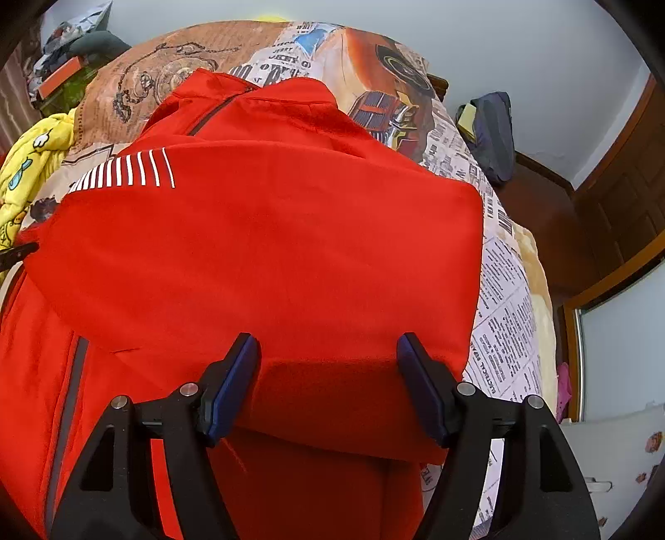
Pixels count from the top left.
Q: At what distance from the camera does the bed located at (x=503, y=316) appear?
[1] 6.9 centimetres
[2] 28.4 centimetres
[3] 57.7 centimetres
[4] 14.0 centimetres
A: [4]
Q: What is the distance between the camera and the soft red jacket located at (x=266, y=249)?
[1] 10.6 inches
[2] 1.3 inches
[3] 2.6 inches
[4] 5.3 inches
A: [4]
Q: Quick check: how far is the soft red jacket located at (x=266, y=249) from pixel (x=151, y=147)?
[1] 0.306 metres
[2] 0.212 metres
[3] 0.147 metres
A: [3]
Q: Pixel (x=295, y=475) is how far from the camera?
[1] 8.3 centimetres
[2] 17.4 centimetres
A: [1]
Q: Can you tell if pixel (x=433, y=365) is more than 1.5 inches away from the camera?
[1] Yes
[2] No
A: [1]
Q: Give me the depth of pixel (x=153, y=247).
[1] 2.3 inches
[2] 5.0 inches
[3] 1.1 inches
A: [2]
